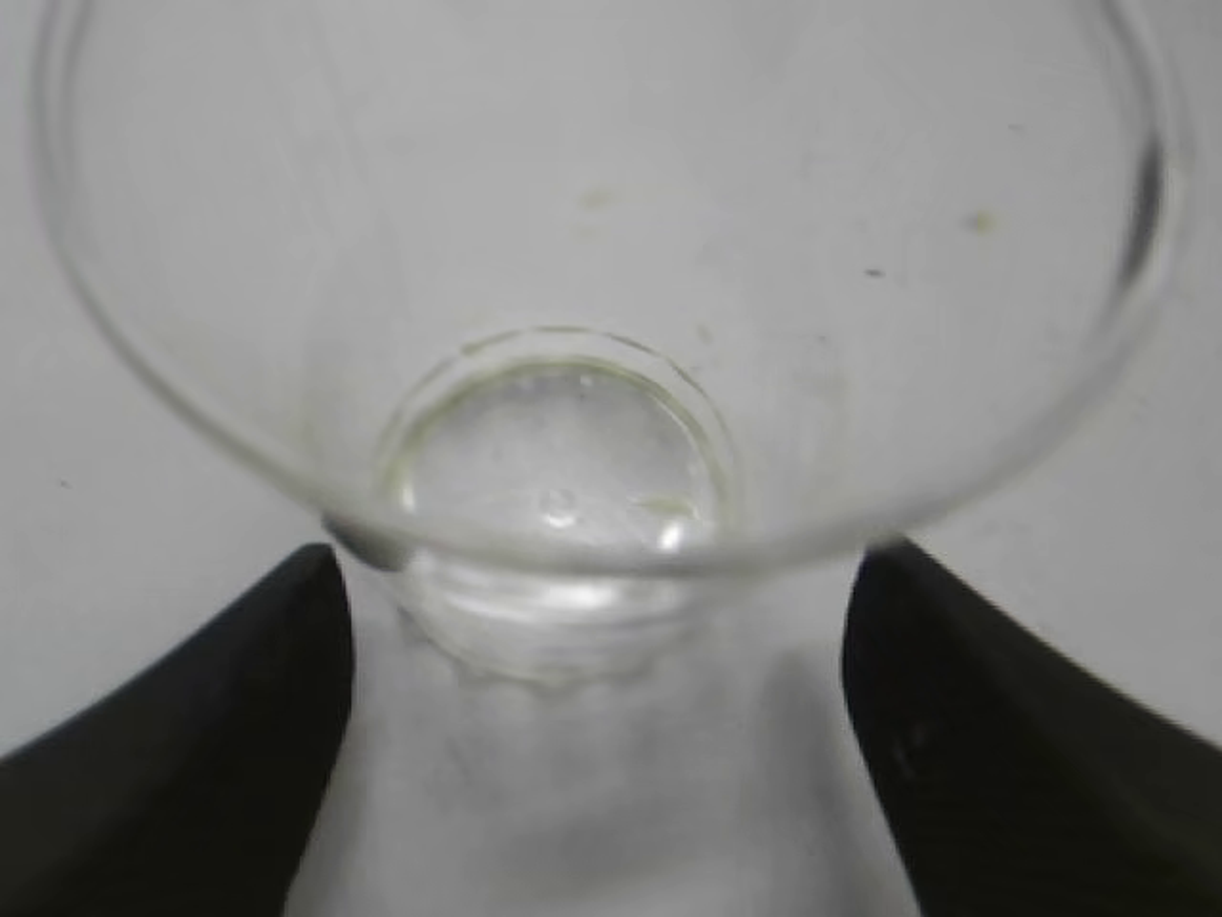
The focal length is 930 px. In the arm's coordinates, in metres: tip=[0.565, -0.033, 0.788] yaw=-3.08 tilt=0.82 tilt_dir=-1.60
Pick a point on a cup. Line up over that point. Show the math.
Cup: pixel (573, 459)
Going straight down, the gripper lands at: (594, 640)
Offset right in the image ≈ -0.002 m
Offset up in the image ≈ 0.029 m
Image right, in the arm's axes = (cos(yaw), sin(yaw)) = (cos(-3.08), sin(-3.08)) = (-0.998, -0.062)
Image up, in the arm's axes = (-sin(yaw), cos(yaw)) = (0.062, -0.998)
Move = offset right × image right + offset up × image up = -0.002 × (-0.998, -0.062) + 0.029 × (0.062, -0.998) = (0.004, -0.029) m
New position = tip + move = (0.565, -0.033) + (0.004, -0.029) = (0.569, -0.062) m
Length of the move = √(0.004² + (-0.029)²) = 0.029 m
Lined up before the move (within 0.02 m)? 0.029 ≥ 0.02, so no
